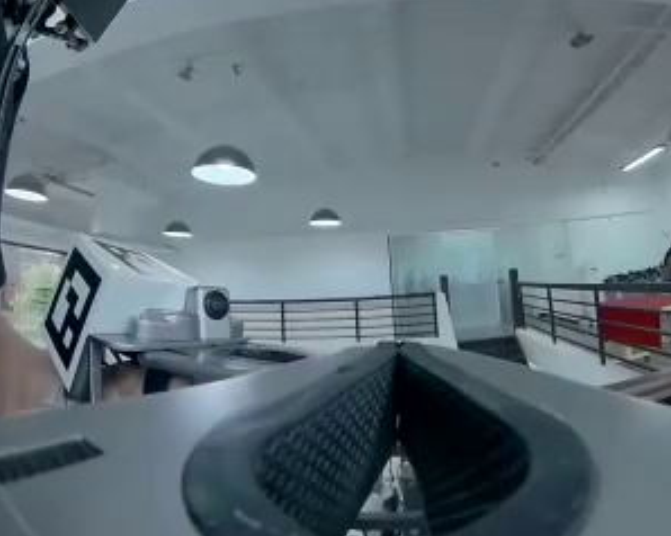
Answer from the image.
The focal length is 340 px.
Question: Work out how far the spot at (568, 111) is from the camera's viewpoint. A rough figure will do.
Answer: 3.8 meters.

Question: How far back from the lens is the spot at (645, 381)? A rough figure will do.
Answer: 0.6 meters.

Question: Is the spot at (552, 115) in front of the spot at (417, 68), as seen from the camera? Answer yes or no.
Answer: No.

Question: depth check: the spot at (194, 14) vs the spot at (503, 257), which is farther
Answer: The spot at (503, 257).

